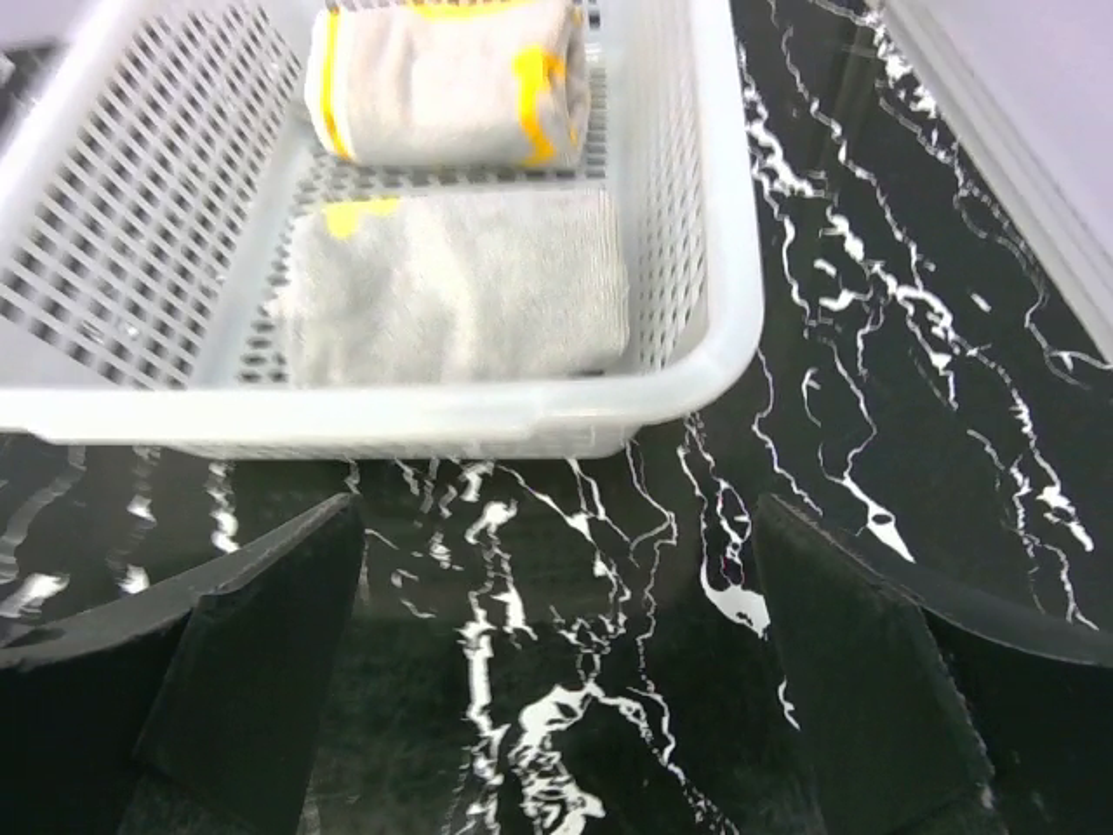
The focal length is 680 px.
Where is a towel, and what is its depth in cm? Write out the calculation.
Position in the image: (414, 86)
Edge pixels: (305, 84), (588, 84)
Apparent size = 588 − 305 = 283 px
Actual size ≈ 14.1 cm
Distance from the camera = focal length × actual size / apparent size = 680 × 14.1 / 283 = 33.9 cm
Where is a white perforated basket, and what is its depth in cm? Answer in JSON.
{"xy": [160, 166], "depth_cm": 29.9}
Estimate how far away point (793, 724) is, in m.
0.229
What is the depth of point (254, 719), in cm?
9.7
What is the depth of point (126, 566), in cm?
27.8
